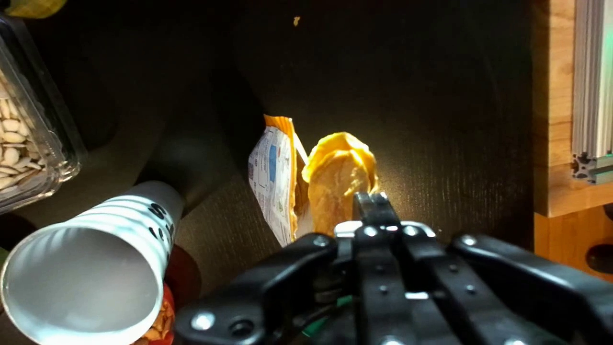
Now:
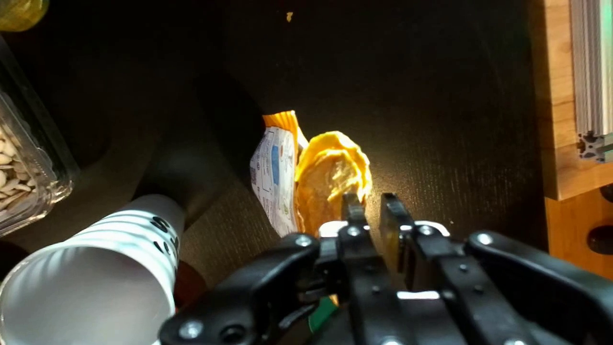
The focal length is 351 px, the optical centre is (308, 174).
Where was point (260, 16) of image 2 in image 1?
[268, 18]
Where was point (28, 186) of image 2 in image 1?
[38, 164]
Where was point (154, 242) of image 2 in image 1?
[149, 228]
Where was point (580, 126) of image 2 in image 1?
[575, 147]
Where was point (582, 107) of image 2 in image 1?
[578, 129]
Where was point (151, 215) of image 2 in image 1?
[150, 202]
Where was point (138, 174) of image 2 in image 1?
[141, 161]
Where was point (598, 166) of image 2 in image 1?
[590, 187]
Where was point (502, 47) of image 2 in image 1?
[503, 64]
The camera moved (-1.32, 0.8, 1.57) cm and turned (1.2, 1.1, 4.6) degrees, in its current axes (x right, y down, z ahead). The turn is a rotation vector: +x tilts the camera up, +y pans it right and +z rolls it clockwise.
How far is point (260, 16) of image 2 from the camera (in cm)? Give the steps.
Match in image 1: (268, 18)
Lens distortion: small
Without the rotation = (268, 18) rotated by (-1.2, -1.1, -4.6) degrees = (250, 30)
Parallax in y = 30 - 16 = 14 px
Pixels from centre = 30 - 174 = -144 px
Depth = (focal length × move down - pixels from centre × move ahead) / parallax = (351 × 0.8 - (-144) × 1.57) / 14 = (280.8 - (-226.08)) / 14 = 506.88 / 14 = 36.2 cm
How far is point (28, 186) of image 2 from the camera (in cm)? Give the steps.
Match in image 1: (38, 164)
Lens distortion: small
Without the rotation = (38, 164) rotated by (-1.2, -1.1, -4.6) degrees = (27, 194)
Parallax in y = 194 - 186 = 8 px, too small to triangulate
Estimated depth ≈ 31.8 cm
